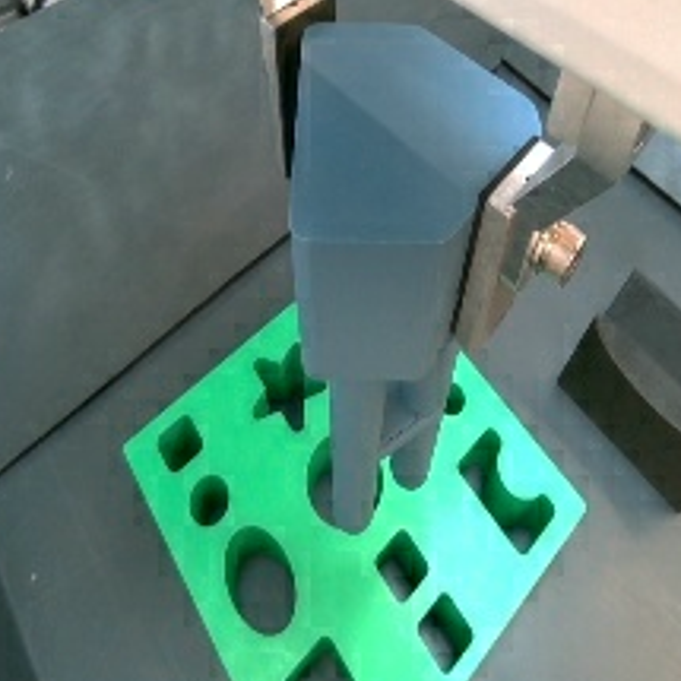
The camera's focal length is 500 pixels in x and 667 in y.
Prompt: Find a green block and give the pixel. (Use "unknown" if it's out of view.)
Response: (204, 489)

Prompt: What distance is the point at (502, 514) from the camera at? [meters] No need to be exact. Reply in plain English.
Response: The depth of the point at (502, 514) is 0.36m.

